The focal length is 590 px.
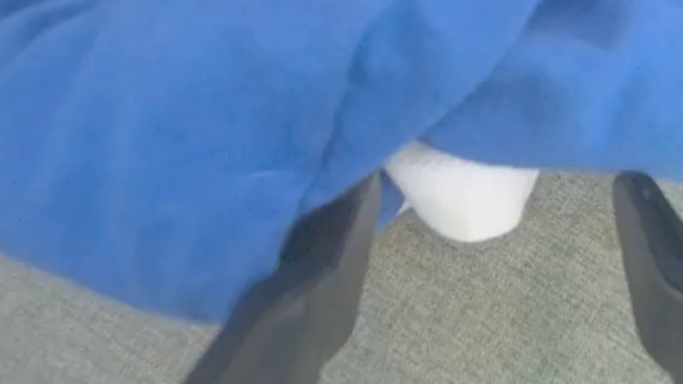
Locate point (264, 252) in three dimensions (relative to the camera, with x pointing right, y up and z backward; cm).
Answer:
(-1.0, -0.8, -8.4)

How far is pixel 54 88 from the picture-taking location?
9.3cm

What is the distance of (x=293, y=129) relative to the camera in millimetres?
82

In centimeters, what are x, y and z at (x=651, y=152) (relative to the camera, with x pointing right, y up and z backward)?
(5.0, 0.6, -8.9)

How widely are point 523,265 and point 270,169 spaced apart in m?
0.075

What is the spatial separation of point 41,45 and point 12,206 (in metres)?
0.023

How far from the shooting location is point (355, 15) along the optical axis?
0.078 m

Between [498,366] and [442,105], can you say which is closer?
[442,105]

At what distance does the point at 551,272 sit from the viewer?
0.439 feet

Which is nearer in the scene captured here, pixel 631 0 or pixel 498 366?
pixel 631 0

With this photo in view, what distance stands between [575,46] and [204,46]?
0.052 metres

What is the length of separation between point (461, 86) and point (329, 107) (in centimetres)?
1.8

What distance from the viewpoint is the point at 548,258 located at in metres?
0.134

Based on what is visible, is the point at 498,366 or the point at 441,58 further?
the point at 498,366

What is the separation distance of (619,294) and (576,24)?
0.072 m

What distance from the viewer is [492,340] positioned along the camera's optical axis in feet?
0.452

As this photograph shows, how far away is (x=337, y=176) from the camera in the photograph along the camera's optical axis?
3.42 inches

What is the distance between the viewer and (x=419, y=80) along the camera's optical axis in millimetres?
81

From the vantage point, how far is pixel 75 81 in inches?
3.50

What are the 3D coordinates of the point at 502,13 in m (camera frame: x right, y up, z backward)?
(0.022, 0.025, -0.079)

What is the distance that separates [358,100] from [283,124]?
0.034 ft
